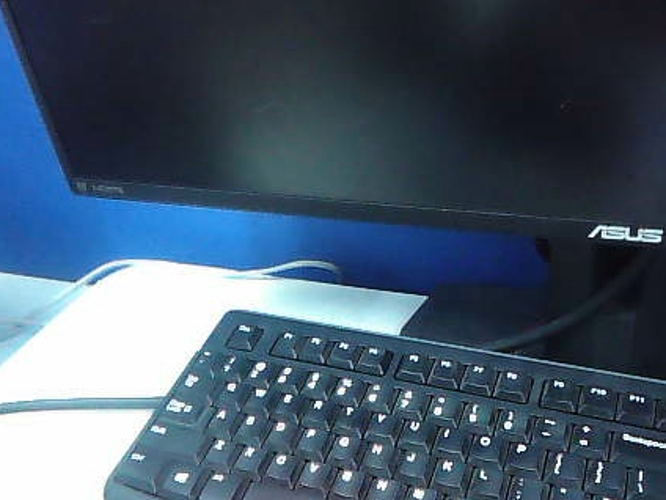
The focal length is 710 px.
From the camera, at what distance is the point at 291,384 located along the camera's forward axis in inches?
16.22

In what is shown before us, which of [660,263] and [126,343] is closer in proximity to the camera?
[660,263]

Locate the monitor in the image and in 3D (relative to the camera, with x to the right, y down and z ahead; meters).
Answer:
(486, 51), at (0.062, -0.080, 0.291)

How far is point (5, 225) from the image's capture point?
26.23 inches

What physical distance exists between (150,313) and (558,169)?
342 mm

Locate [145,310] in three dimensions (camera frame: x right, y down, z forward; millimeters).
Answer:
(-142, 46, 547)

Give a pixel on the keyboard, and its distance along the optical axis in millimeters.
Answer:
(486, 459), 350 millimeters

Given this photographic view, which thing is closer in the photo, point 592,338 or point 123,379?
point 592,338

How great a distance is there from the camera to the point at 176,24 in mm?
338

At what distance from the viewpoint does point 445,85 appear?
0.306 meters

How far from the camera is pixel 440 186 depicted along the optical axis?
13.15 inches

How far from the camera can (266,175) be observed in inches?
14.47

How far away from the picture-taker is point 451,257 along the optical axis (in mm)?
505

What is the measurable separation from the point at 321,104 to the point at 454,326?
19.7 cm

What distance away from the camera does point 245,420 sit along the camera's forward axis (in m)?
0.397

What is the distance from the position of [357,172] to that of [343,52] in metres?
0.058

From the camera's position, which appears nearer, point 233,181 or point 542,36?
point 542,36

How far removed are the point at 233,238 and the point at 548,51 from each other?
34.2 cm

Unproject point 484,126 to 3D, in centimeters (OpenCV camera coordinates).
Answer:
(6.6, -5.3, 31.0)
